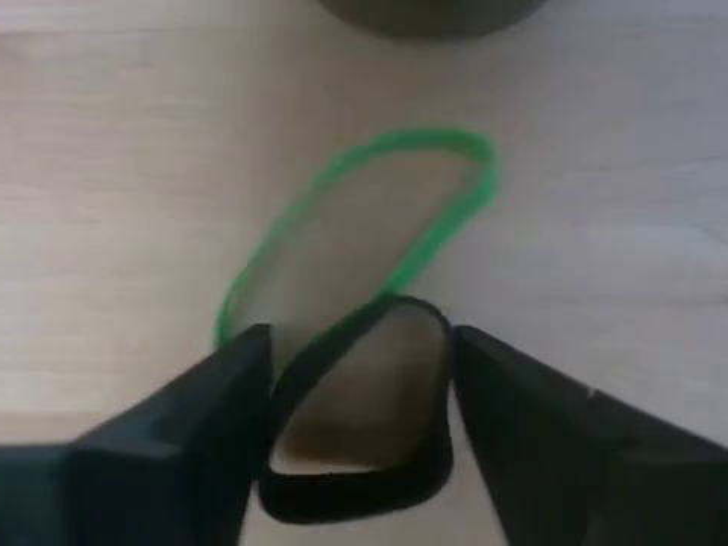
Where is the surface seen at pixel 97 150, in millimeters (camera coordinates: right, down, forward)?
(-65, -30, 114)

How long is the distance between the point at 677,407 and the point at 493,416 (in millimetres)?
53

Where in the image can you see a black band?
[351,493]

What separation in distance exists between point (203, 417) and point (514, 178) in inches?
3.40

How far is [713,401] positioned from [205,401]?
0.357 ft

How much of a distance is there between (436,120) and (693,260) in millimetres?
65

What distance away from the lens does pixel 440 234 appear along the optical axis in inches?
4.51

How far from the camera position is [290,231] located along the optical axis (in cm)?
11.4

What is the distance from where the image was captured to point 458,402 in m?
0.10

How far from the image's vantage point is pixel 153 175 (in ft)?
0.37

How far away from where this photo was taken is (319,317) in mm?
113

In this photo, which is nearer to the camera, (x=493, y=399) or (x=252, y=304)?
(x=493, y=399)

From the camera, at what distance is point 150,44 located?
0.12 metres

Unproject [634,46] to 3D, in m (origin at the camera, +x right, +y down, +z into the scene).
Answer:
(0.061, -0.052, 0.117)

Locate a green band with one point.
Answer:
(411, 140)

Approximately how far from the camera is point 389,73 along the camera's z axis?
116mm

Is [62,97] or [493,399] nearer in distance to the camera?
[493,399]

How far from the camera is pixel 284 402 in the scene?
10.8 centimetres
